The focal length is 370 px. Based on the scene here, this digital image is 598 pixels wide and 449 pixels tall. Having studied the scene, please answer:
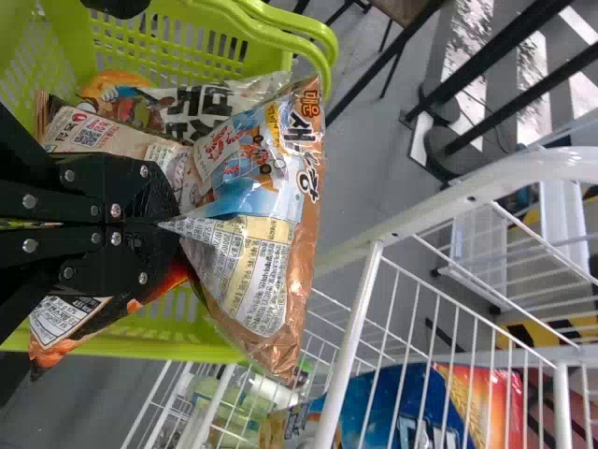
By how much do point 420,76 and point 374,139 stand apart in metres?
0.719

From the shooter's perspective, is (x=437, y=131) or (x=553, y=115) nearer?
(x=437, y=131)

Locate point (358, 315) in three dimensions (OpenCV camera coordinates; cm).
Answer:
(4.2, 7.1, 28.1)

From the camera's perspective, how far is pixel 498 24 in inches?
121.32

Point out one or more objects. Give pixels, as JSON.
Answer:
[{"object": "green basket", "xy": [201, 350]}]

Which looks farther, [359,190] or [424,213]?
[359,190]

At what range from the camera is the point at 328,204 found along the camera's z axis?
5.182ft

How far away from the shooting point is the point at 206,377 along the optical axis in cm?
68.6

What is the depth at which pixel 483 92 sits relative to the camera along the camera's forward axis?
8.369ft

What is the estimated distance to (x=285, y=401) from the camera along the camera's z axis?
0.723 meters

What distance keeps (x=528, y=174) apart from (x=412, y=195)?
1679mm

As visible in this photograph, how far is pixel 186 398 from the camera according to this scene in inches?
26.48

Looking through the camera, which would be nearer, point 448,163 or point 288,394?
point 288,394

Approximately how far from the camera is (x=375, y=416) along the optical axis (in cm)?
36.3

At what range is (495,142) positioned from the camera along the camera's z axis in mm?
2386

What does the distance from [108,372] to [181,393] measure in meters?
0.495

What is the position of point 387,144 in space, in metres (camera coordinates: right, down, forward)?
(0.429, -0.398, 1.879)

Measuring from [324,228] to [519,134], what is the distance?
1899 mm
